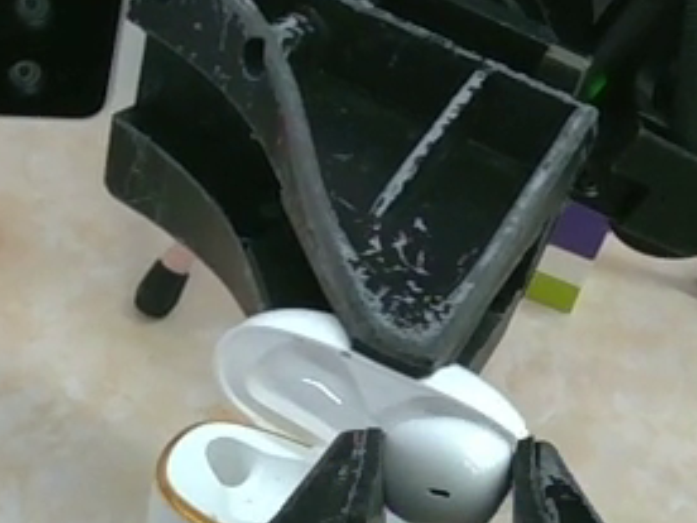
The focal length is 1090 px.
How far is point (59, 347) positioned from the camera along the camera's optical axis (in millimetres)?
511

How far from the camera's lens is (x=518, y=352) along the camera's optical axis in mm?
555

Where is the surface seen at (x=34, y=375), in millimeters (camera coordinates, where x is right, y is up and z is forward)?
(-139, -51, 497)

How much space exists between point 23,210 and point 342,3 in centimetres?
38.8

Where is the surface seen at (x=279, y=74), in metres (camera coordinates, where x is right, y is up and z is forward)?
(-0.012, 0.034, 0.206)

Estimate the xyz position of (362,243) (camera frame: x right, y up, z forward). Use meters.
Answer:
(0.003, 0.003, 0.180)

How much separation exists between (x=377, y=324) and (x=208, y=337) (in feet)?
1.222

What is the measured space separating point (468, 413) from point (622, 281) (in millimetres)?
477

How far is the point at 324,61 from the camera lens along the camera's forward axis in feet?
0.746

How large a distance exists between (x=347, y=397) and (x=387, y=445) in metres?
0.026

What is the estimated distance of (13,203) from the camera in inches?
22.69

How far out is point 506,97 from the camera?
0.217 metres

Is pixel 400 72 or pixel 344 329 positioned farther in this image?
pixel 400 72

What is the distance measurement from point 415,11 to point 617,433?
341mm

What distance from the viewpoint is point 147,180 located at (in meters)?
0.253

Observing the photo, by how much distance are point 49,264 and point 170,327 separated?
0.070m

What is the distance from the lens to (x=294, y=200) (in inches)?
7.55

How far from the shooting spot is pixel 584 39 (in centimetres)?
30.7

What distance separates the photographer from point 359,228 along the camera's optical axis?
184 millimetres
